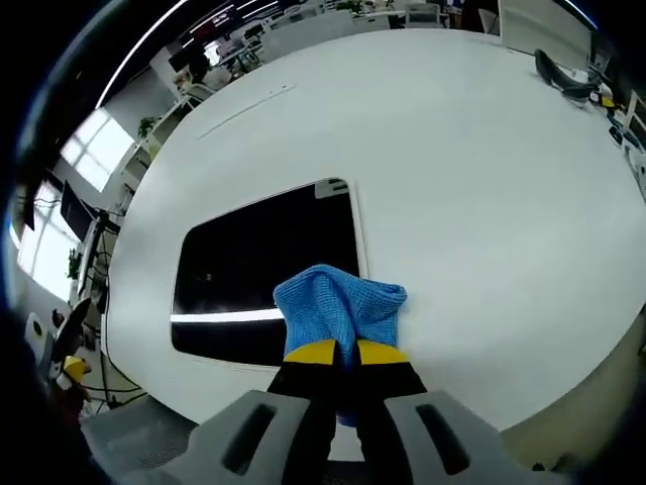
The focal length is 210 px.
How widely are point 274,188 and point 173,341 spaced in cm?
21.6

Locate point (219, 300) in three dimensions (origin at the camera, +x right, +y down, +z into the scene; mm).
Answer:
(-108, 51, 175)

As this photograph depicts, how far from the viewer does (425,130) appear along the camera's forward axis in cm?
19.6

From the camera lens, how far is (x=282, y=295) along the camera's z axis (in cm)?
12.2

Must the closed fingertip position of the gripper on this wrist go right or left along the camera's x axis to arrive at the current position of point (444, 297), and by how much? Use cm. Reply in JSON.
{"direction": "right", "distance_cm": 6.5}

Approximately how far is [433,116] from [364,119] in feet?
0.285

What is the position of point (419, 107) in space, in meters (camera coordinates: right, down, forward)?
(0.110, -0.180, 0.217)

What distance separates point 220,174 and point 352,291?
0.913ft

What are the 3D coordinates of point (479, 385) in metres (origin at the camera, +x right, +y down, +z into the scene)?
(0.100, 0.095, 0.096)

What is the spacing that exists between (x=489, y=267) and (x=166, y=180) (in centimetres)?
59.2

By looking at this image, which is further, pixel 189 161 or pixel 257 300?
pixel 189 161

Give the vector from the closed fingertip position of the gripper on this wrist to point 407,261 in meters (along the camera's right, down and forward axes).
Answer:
(0.042, -0.045, 0.020)

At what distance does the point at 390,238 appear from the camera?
15.8cm

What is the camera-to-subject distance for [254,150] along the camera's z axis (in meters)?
0.270

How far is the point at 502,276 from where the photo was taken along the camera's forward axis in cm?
12.1

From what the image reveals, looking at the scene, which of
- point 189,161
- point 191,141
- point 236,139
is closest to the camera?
point 236,139

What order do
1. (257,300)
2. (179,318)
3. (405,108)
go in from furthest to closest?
(405,108) > (179,318) > (257,300)

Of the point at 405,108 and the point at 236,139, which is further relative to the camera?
the point at 236,139

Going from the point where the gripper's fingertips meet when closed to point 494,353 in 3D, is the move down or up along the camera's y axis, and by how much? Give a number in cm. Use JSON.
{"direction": "down", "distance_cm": 1.9}

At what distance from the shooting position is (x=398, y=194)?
0.564 ft

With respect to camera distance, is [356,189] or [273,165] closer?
[356,189]

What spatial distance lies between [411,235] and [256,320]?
139 mm

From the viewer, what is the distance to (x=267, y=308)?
158 mm

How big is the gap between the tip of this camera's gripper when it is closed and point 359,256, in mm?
55

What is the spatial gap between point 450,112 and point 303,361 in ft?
0.974

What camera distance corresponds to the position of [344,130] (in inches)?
9.01

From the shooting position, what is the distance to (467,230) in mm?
142
